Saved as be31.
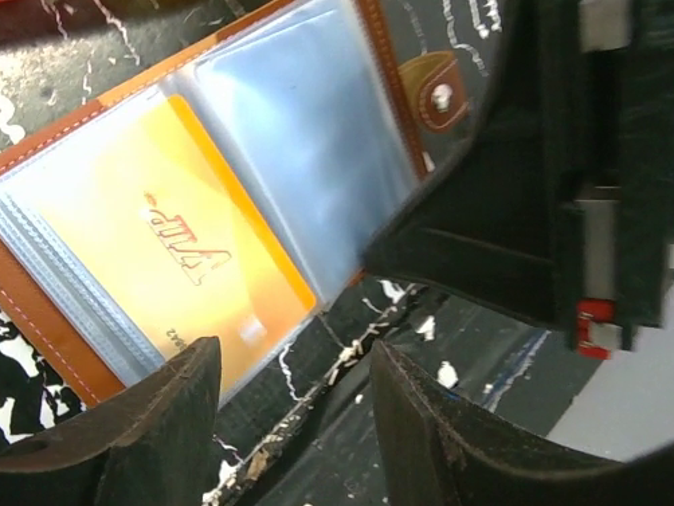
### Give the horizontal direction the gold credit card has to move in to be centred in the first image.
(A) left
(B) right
(B)

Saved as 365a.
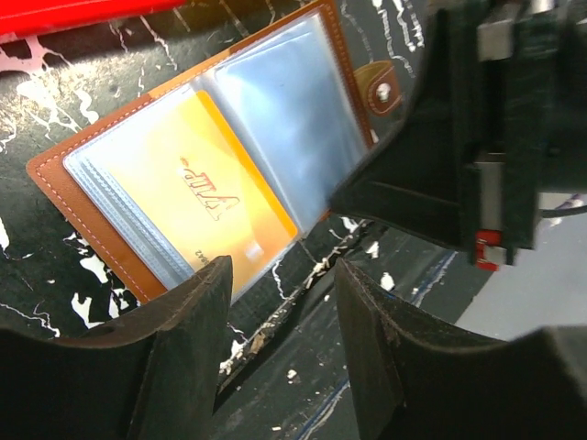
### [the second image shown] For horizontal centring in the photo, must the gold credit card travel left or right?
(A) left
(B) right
(B)

